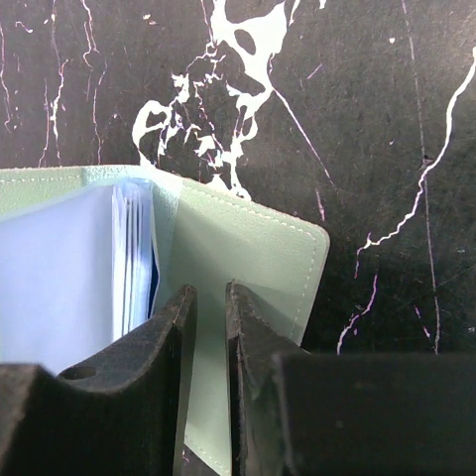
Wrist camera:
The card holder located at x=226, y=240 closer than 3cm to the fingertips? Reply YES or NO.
YES
